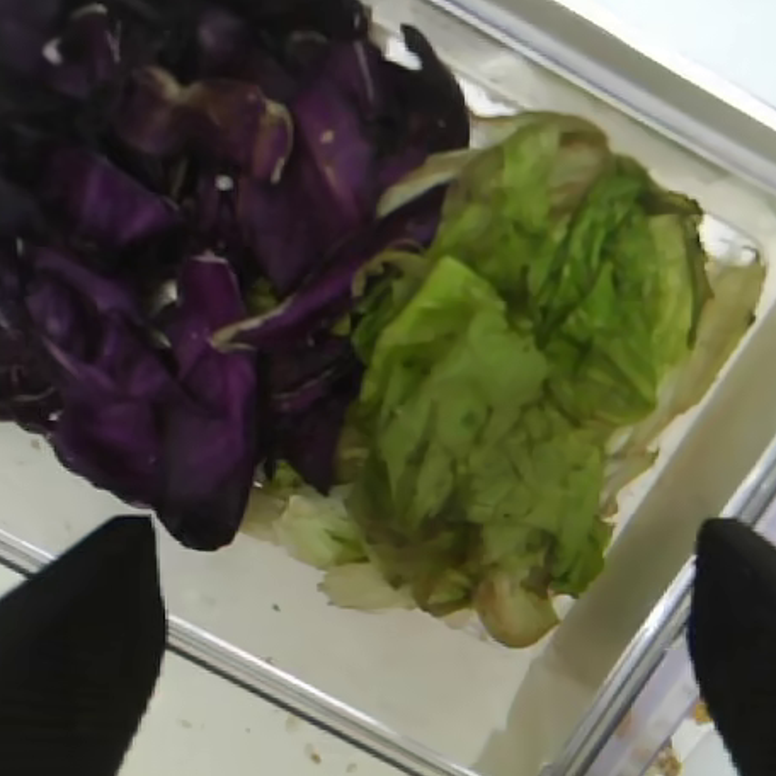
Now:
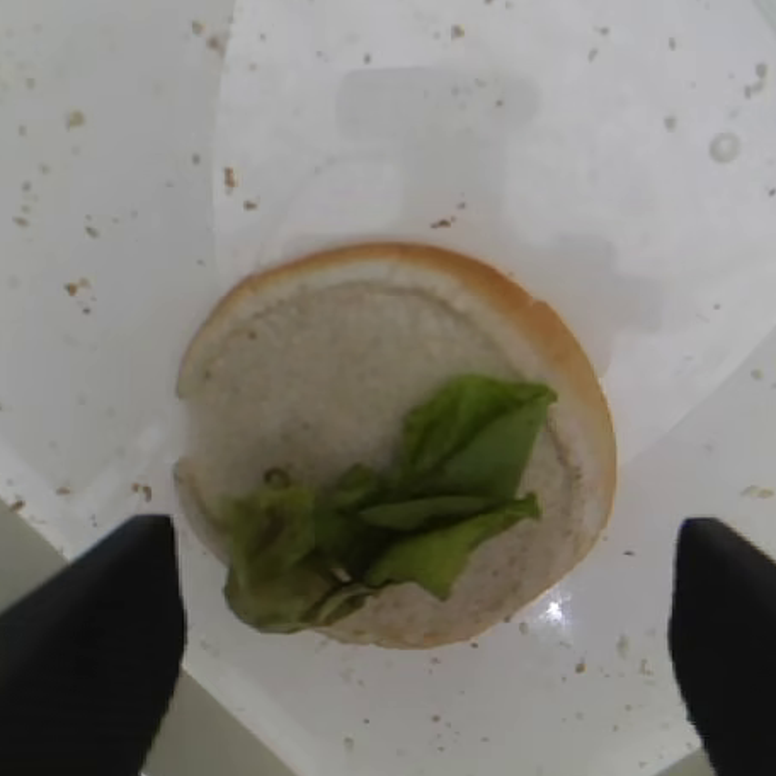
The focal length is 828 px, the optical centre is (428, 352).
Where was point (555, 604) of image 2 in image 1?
out of view
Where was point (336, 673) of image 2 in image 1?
out of view
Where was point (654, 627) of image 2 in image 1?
out of view
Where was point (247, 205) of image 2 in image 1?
out of view
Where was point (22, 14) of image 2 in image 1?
out of view
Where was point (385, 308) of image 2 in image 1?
out of view
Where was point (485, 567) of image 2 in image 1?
out of view
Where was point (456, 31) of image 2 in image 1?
out of view
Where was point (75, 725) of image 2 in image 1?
on the gripper
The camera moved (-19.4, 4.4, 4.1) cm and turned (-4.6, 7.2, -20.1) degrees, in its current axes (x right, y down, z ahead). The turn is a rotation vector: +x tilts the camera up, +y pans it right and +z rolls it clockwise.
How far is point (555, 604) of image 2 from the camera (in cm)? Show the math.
Same point in image 1: out of view, so can't triangulate
Depth ≈ 19.9 cm
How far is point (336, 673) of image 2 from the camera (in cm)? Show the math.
Same point in image 1: out of view, so can't triangulate
Depth ≈ 20.6 cm
